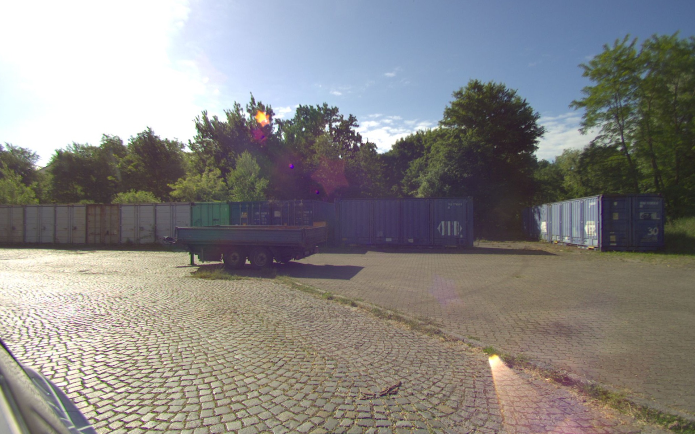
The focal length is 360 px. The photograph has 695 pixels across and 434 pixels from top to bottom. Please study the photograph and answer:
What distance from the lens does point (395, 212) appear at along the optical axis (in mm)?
18791

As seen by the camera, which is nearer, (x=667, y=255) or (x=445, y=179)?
(x=667, y=255)

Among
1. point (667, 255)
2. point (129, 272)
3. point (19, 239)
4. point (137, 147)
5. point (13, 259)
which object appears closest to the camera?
point (129, 272)

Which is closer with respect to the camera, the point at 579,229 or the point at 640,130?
the point at 579,229

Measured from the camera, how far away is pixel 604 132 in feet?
99.3

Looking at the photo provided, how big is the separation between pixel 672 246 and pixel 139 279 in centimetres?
2100

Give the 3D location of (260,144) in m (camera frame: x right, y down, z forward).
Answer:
(-9.53, -8.15, 42.36)

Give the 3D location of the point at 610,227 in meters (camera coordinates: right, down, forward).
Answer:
(12.21, 0.52, 16.47)

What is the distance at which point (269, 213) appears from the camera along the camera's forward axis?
19.7m

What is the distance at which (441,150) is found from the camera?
107 ft

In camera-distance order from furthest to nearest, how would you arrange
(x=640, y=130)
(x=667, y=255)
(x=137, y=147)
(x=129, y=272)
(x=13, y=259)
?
1. (x=137, y=147)
2. (x=640, y=130)
3. (x=13, y=259)
4. (x=667, y=255)
5. (x=129, y=272)

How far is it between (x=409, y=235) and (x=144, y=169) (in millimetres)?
35843

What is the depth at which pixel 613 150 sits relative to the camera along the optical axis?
90.2 ft

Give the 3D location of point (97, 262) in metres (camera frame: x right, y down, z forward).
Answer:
(-9.80, 1.81, 14.49)

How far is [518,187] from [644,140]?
1148 cm

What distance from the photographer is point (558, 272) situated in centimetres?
983

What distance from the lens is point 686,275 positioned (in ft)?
30.4

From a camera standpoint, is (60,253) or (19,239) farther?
(19,239)

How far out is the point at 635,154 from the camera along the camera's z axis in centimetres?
2873

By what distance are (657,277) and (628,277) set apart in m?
0.81

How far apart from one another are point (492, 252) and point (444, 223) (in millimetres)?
2978

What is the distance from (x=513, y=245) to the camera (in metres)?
20.2

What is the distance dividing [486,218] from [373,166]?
17.9 m
